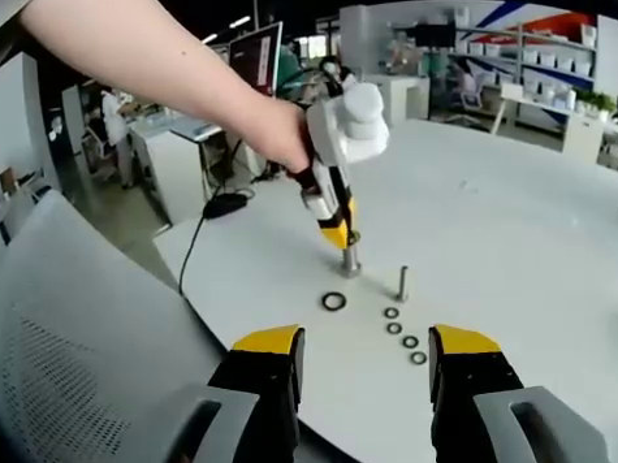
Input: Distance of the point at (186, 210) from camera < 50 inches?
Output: no
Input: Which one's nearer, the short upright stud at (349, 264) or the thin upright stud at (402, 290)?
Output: thin upright stud
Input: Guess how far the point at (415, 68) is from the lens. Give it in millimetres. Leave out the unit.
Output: 3742
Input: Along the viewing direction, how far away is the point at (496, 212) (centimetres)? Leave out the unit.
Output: 47.2
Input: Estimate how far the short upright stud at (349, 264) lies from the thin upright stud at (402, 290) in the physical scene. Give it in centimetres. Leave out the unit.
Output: 8.8
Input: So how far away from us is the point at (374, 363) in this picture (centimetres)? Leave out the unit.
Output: 27.9
